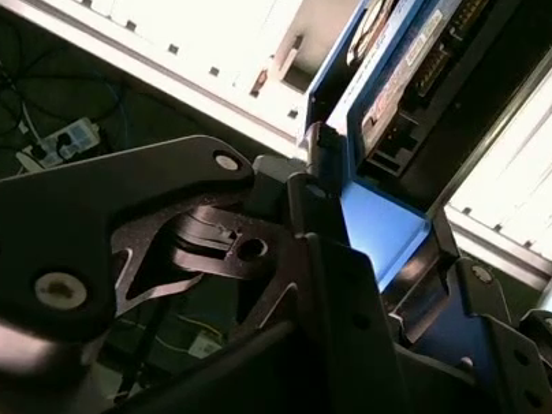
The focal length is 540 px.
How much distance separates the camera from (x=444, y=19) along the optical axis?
0.122m

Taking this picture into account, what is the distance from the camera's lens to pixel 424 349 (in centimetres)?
11.6

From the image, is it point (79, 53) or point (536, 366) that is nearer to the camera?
point (536, 366)

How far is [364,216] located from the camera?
0.435 ft

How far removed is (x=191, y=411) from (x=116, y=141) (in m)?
1.469

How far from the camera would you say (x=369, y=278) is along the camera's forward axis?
0.304 ft

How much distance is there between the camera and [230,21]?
471mm

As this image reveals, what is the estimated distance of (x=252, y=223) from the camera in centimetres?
11.0

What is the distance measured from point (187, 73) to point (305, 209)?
0.417 metres

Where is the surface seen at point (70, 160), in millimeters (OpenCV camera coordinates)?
(-537, -121, 1481)

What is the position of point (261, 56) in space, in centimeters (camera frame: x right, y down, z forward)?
(-1.2, -13.2, 48.2)

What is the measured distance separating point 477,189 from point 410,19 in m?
0.411

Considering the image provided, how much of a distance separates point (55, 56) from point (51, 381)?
1.455 meters

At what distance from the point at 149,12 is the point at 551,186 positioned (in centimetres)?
40.5

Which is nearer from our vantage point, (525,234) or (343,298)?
(343,298)

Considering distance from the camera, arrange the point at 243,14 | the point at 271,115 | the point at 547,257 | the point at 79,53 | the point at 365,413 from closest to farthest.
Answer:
the point at 365,413
the point at 243,14
the point at 271,115
the point at 547,257
the point at 79,53

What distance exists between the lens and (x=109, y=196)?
0.089m

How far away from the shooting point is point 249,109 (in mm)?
509

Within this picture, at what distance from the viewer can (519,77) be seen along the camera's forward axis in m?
0.116

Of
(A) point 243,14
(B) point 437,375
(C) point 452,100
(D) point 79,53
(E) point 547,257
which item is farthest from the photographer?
(D) point 79,53

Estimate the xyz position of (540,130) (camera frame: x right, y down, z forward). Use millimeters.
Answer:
(246, -71, 482)

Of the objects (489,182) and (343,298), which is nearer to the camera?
(343,298)
